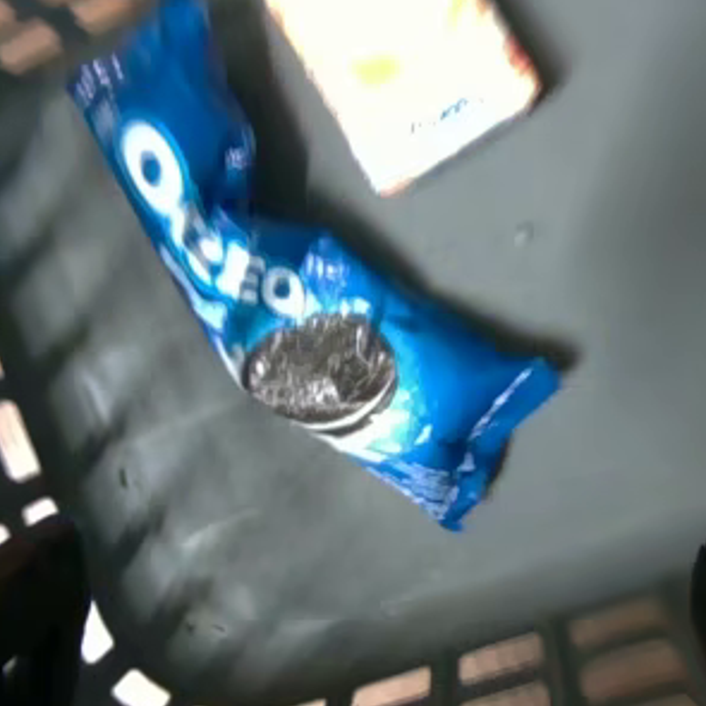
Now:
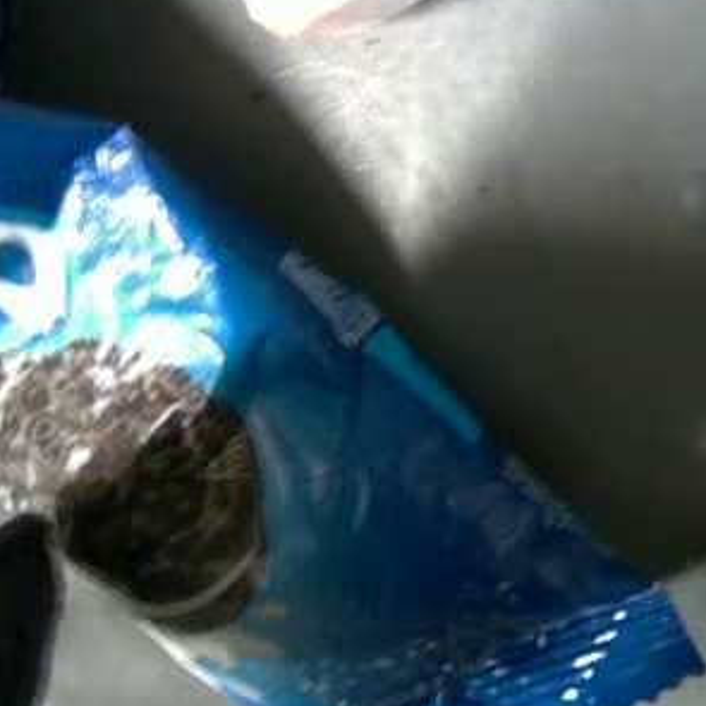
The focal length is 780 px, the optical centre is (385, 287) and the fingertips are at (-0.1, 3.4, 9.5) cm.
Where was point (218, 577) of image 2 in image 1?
[379, 394]
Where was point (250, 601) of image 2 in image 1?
[392, 400]
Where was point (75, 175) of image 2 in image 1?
[309, 251]
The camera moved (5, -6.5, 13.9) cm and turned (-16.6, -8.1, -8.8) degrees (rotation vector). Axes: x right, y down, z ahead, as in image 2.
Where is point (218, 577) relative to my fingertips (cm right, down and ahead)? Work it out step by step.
Match in image 1: (379, 394)
Lens distortion: small
Without the rotation = (379, 394) rotated by (16.6, 8.1, 8.8) degrees = (491, 173)
Disparity in y = 173 - 577 = -404 px
Pixels from centre = 173 - 287 = -114 px
Depth = (focal length * move down - pixels from centre * move ahead) / disparity = (780 * (-6.5) - (-114) * 13.9) / (-404) = (-5070 - (-1584.6)) / (-404) = -3485.4 / (-404) = 8.6 cm
Right of the camera = (x - centre x) * depth / focal length = (218 - 385) * 8.6 / 780 = -1.8 cm
Down from the camera = (y - centre y) * depth / focal length = (577 - 287) * 8.6 / 780 = 3.2 cm
Offset = (right, down, depth) - fingertips = (-1.8, 3.2, 8.6) - (-0.1, 3.4, 9.5) = (-1.7, -0.2, -0.9) cm
Would the fingertips close on that exact spot? yes
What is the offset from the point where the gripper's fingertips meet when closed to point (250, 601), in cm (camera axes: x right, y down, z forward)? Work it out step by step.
Match in image 1: (392, 400)
Lens distortion: small
Without the rotation = (392, 400) rotated by (16.6, 8.1, 8.8) degrees = (503, 181)
Disparity in y = 181 - 601 = -420 px
Pixels from centre = 181 - 287 = -106 px
Depth = (focal length * move down - pixels from centre * move ahead) / disparity = (780 * (-6.5) - (-106) * 13.9) / (-420) = (-5070 - (-1473.4)) / (-420) = -3596.6 / (-420) = 8.6 cm
Right of the camera = (x - centre x) * depth / focal length = (250 - 385) * 8.6 / 780 = -1.5 cm
Down from the camera = (y - centre y) * depth / focal length = (601 - 287) * 8.6 / 780 = 3.5 cm
Offset = (right, down, depth) - fingertips = (-1.5, 3.5, 8.6) - (-0.1, 3.4, 9.5) = (-1.4, 0.1, -0.9) cm
Would the fingertips close on that exact spot? yes
